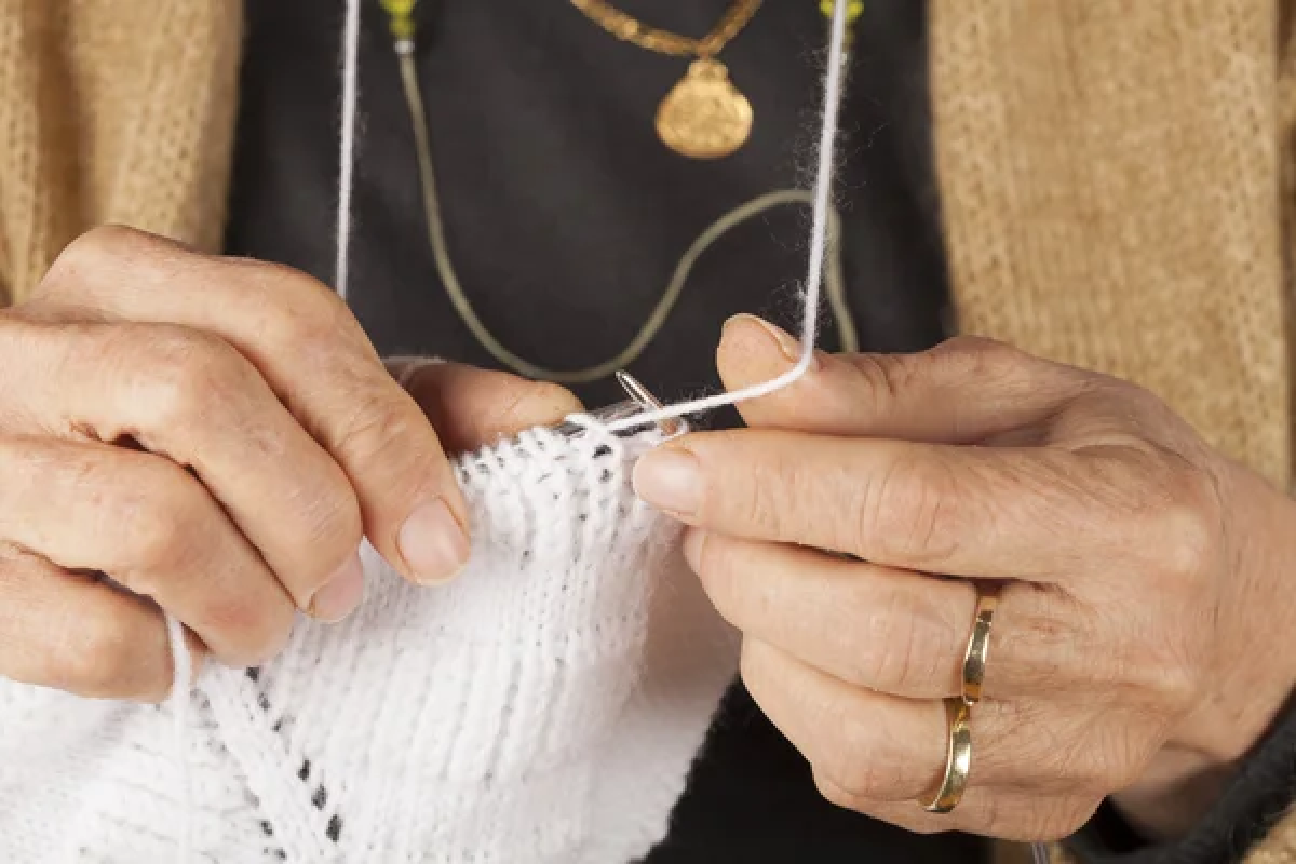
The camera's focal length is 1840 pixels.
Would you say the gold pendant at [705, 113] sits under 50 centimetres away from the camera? Yes
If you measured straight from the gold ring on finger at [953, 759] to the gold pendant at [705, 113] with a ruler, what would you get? 15.6 centimetres
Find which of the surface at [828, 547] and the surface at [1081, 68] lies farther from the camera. The surface at [1081, 68]
